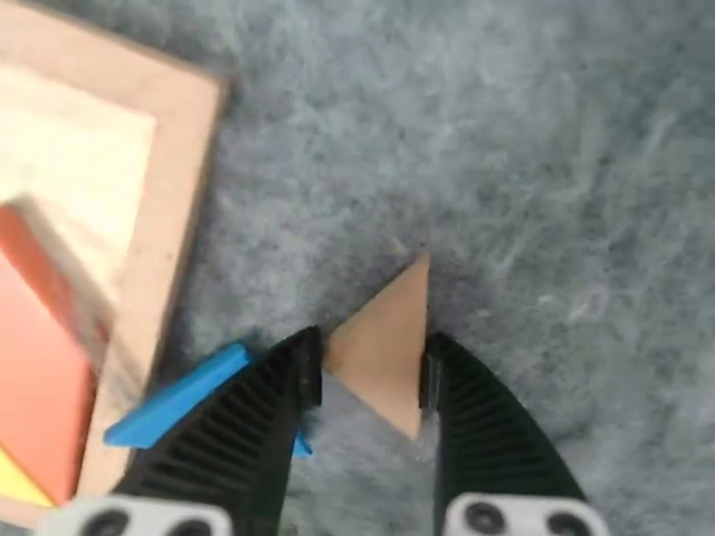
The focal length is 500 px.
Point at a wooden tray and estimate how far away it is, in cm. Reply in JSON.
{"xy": [107, 120], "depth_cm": 10.1}
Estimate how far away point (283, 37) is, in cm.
9.8
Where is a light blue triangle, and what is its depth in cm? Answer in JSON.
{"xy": [152, 419], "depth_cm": 11.4}
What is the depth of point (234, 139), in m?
0.105
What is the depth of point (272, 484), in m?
0.089
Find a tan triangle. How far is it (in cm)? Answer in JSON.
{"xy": [375, 351], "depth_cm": 11.5}
